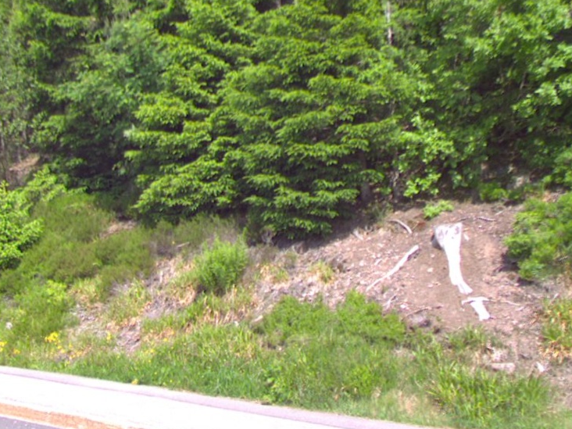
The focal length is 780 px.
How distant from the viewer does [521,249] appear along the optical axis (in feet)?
31.6

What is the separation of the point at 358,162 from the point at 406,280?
199 centimetres

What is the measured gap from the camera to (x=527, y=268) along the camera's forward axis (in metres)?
9.59

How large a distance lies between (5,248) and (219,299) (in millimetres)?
4837

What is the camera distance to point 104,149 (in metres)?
15.1

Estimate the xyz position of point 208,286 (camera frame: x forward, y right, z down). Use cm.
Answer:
(1055, -107, 95)

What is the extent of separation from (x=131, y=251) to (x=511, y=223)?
552 centimetres

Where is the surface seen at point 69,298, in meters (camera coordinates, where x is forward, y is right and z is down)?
(11.86, -3.39, 1.28)

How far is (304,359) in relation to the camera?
8623 mm

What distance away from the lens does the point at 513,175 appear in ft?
37.5

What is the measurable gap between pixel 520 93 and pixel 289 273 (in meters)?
4.07

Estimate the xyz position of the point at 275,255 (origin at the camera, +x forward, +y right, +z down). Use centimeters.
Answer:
(1094, -17, 56)

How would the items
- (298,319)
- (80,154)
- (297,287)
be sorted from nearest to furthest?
(298,319) < (297,287) < (80,154)

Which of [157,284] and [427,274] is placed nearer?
[427,274]

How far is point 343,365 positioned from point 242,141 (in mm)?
4614

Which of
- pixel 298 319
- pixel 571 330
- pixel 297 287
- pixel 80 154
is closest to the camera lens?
pixel 571 330

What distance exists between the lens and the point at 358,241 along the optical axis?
1100cm

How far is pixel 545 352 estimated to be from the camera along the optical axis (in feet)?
26.8

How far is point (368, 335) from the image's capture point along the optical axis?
891 centimetres

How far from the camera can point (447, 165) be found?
11.5m

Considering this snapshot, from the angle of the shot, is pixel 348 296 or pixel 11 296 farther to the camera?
pixel 11 296

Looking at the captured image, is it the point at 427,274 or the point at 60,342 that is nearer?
the point at 427,274

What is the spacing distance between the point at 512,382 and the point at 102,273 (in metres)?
6.24
